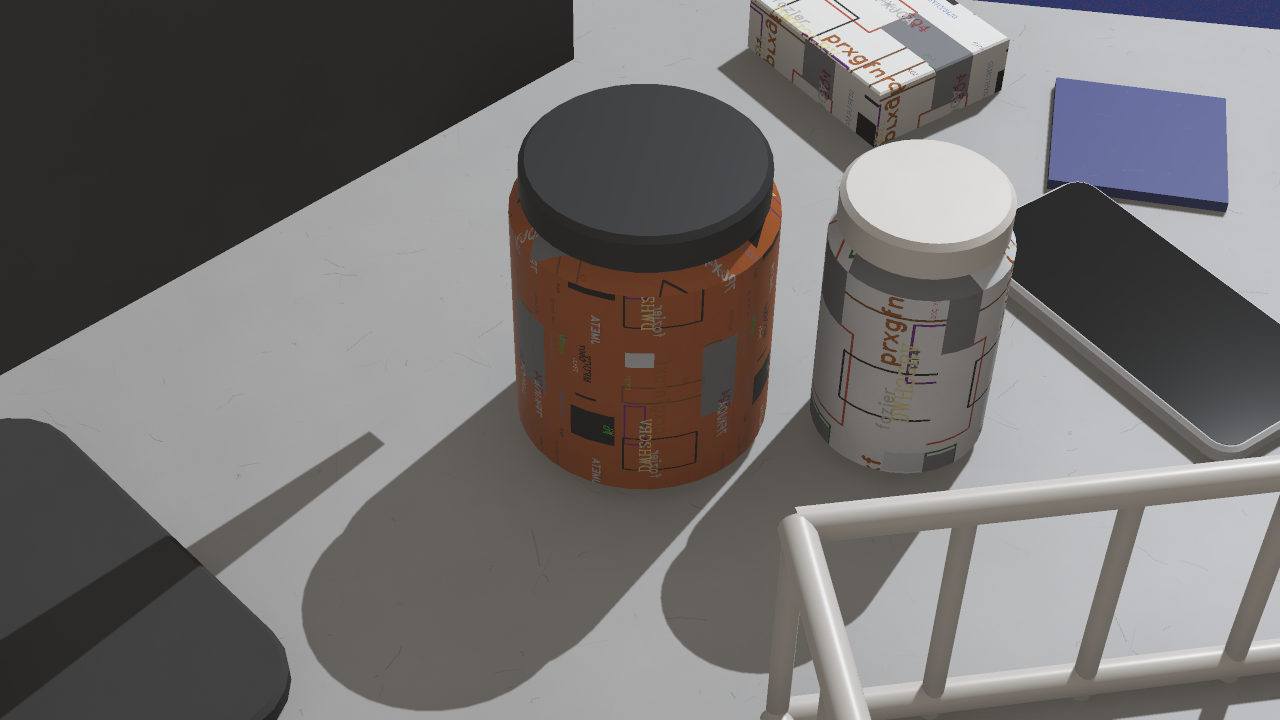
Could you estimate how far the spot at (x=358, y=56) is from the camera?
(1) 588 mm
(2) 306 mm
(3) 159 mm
1
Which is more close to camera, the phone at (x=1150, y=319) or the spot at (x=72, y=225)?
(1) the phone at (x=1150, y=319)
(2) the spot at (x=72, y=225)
2
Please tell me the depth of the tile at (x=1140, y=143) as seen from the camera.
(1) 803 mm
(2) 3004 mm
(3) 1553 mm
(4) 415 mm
1
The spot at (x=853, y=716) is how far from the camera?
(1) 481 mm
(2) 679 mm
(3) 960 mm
1
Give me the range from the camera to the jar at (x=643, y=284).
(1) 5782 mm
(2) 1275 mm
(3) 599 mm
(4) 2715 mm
3
